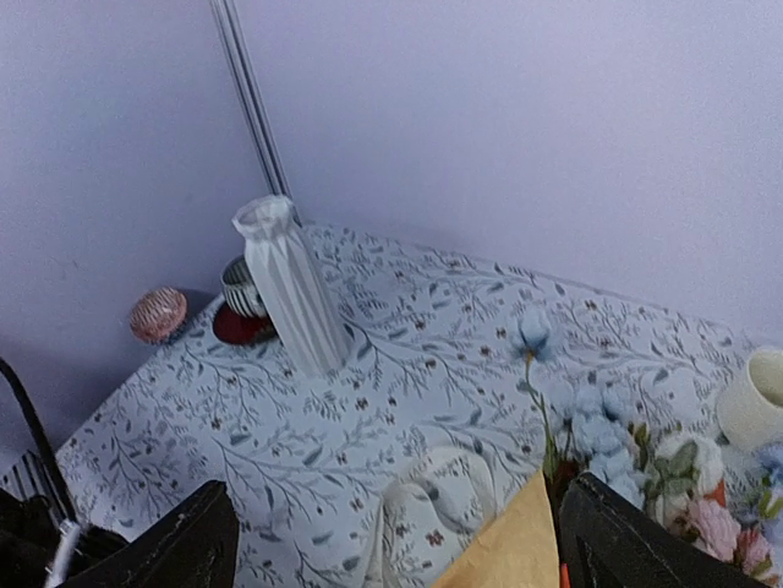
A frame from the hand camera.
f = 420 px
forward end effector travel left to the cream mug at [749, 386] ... 185 millimeters
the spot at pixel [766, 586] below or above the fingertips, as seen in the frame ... Below
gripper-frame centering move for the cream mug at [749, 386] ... Right 377 millimeters / down 141 millimeters
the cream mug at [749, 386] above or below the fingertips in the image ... Above
